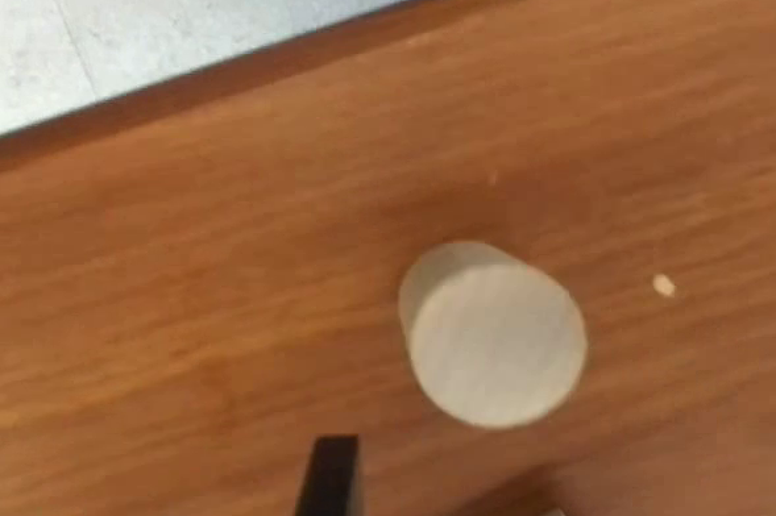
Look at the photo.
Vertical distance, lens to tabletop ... 8.8 inches
